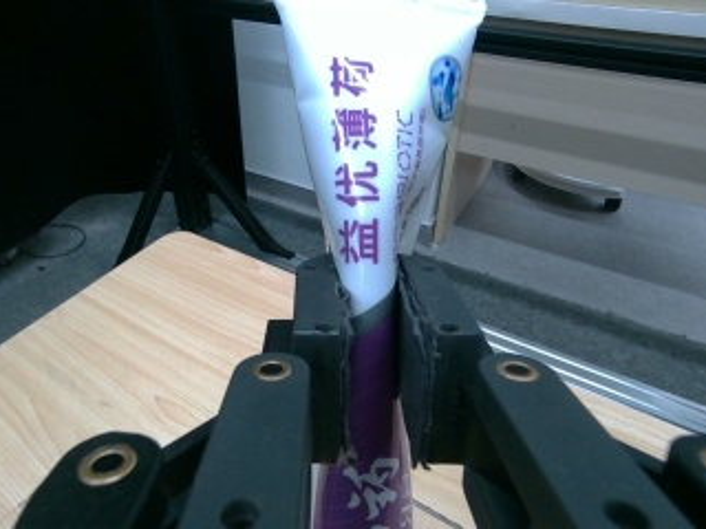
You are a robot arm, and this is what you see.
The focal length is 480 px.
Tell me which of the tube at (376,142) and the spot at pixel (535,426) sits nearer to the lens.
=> It's the spot at pixel (535,426).
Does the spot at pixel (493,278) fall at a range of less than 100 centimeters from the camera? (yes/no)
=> no
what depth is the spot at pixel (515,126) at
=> The depth is 125.4 centimeters.
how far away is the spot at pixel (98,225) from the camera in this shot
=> I'd estimate 161.3 centimeters.
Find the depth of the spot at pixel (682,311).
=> It's roughly 134.9 centimeters from the lens.
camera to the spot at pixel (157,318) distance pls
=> About 43.8 centimeters.
